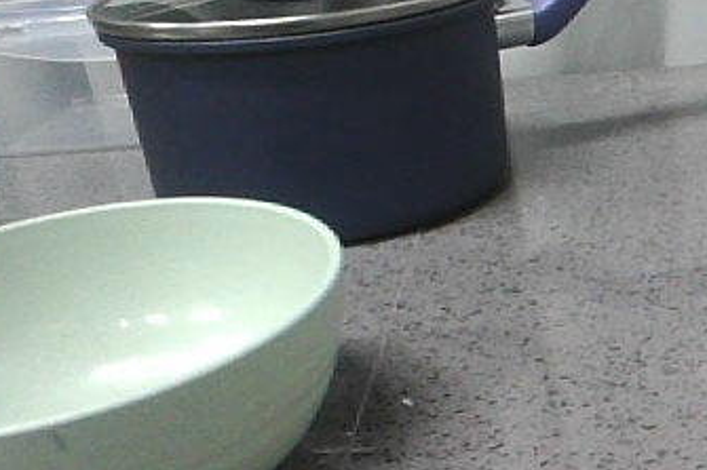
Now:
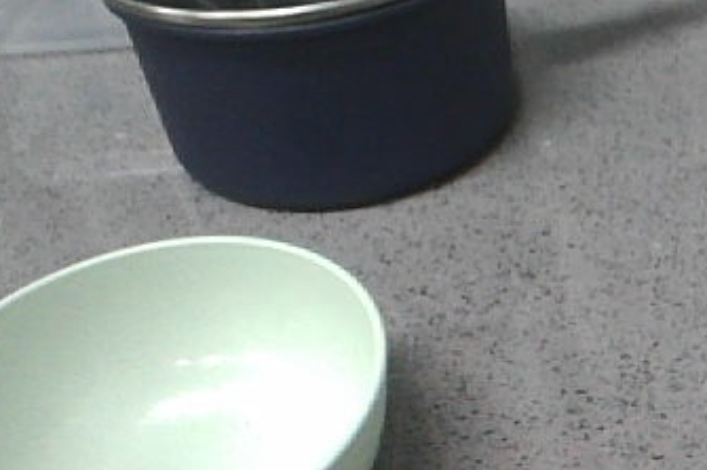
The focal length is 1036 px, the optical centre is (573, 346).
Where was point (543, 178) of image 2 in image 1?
[534, 222]
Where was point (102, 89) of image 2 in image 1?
[98, 174]
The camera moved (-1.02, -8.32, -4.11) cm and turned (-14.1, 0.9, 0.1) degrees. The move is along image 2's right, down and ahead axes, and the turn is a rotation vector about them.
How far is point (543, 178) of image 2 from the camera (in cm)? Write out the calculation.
In image 1: (534, 222)
Lens distortion: small
With the camera's turn undone = (534, 222) rotated by (14.1, -0.9, -0.1) degrees = (514, -50)
Shift in y = -50 - 178 = -228 px
Pixels from centre = -50 - 346 = -396 px
Depth = (focal length * move down - pixels from centre * move ahead) / shift = (1036 * (-8.32) - (-396) * (-4.11)) / (-228) = (-8619.52 - 1627.56) / (-228) = -10247.08 / (-228) = 44.9 cm
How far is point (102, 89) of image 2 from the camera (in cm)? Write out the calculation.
In image 1: (98, 174)
Lens distortion: small
With the camera's turn undone = (98, 174) rotated by (14.1, -0.9, -0.1) degrees = (40, -107)
Shift in y = -107 - 89 = -196 px
Pixels from centre = -107 - 346 = -453 px
Depth = (focal length * move down - pixels from centre * move ahead) / shift = (1036 * (-8.32) - (-453) * (-4.11)) / (-196) = (-8619.52 - 1861.83) / (-196) = -10481.35 / (-196) = 53.5 cm
